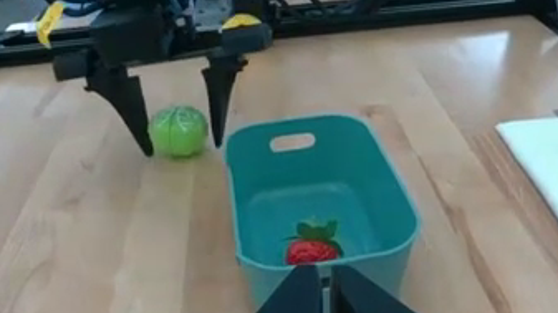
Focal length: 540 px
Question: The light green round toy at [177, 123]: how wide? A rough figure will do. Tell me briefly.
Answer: About 5 centimetres across.

